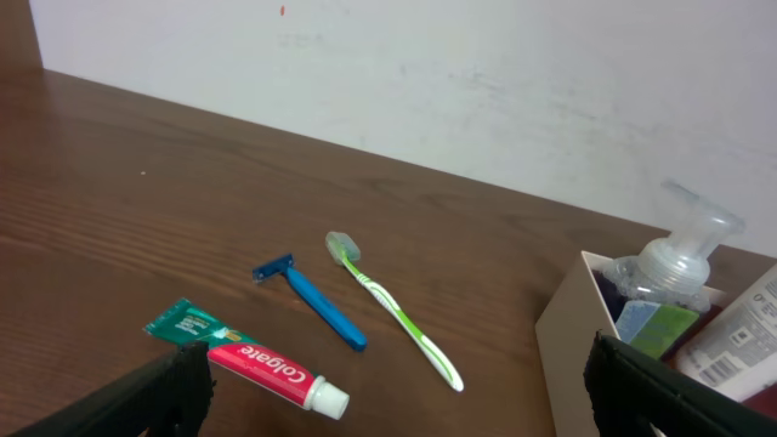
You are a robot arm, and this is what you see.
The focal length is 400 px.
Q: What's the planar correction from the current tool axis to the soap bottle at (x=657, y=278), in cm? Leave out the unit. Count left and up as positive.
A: (-18.7, -8.6)
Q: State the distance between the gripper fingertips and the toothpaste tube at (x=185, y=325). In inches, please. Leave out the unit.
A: 9.1
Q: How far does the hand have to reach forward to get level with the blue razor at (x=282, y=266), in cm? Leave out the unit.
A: 22.1
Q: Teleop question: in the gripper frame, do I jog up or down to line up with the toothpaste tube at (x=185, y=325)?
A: down
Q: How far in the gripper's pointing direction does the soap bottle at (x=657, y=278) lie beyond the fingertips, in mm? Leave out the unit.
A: 159
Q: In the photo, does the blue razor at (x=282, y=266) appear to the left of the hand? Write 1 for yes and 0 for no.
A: 1
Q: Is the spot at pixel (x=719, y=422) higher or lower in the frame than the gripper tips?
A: lower
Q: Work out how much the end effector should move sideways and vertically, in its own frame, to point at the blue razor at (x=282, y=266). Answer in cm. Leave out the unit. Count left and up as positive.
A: (9.6, -11.7)
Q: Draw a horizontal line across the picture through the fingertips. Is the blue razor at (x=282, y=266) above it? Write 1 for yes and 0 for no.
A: 1
